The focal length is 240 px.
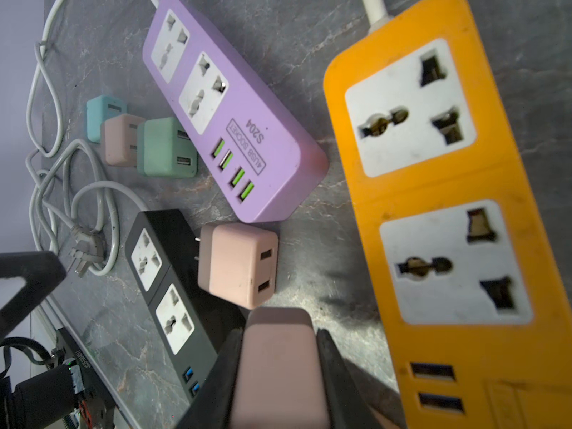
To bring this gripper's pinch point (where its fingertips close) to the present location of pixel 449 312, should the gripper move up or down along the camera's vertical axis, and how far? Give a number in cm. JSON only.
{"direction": "up", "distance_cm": 1.8}

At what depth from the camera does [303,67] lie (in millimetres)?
136

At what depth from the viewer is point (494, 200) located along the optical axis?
7.2 cm

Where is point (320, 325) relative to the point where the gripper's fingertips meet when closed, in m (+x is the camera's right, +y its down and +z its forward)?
(0.024, 0.011, 0.043)

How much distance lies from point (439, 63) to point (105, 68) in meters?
0.357

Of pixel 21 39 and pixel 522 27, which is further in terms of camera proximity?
pixel 21 39

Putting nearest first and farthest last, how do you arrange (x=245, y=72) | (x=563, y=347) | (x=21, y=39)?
(x=563, y=347)
(x=245, y=72)
(x=21, y=39)

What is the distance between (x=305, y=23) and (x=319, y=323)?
0.524 ft

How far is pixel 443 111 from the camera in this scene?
0.078 m

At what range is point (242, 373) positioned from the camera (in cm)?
7.1

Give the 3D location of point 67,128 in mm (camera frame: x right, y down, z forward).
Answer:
(-348, -128, 366)

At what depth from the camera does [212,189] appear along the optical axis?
18.4 cm

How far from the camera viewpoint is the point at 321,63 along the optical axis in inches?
5.13

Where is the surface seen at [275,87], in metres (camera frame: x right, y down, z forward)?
(-0.007, -0.074, 0.148)

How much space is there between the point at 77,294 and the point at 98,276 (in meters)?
0.094

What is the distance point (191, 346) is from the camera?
15.6 cm

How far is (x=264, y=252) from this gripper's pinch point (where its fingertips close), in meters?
0.051

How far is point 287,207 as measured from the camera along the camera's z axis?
0.439 feet

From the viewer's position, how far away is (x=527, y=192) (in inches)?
2.71

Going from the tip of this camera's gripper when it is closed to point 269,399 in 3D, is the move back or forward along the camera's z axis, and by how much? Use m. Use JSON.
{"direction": "back", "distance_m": 0.033}

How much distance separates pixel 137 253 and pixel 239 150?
0.131 metres

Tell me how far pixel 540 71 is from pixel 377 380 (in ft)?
0.452

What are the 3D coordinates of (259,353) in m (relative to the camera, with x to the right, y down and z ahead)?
(-0.009, 0.041, 0.077)

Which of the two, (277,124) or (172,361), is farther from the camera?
(172,361)

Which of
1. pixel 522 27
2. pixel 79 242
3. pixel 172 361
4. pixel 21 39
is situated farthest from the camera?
pixel 21 39

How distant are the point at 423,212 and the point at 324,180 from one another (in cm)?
5.9
